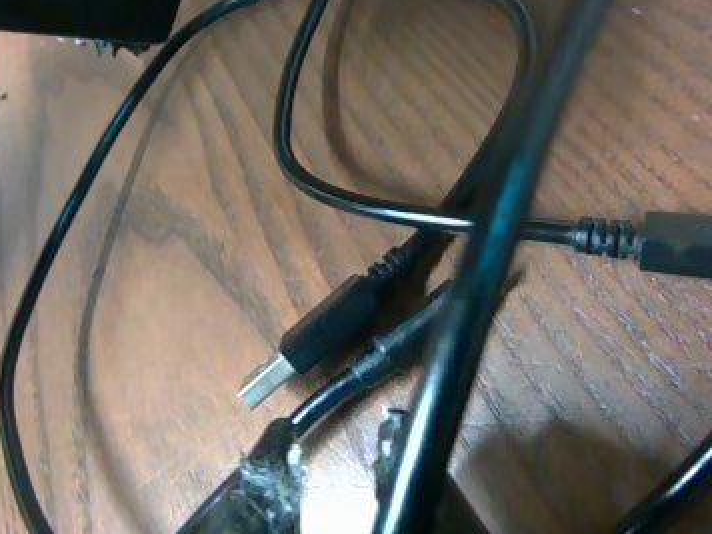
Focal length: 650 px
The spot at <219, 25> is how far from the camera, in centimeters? 19.6
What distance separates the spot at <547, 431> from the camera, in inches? 4.4
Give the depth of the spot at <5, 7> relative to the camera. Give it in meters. 0.088
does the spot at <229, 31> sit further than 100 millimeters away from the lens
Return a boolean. true
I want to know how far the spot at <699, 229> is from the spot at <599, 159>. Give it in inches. 1.0
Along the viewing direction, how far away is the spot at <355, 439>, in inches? 5.0
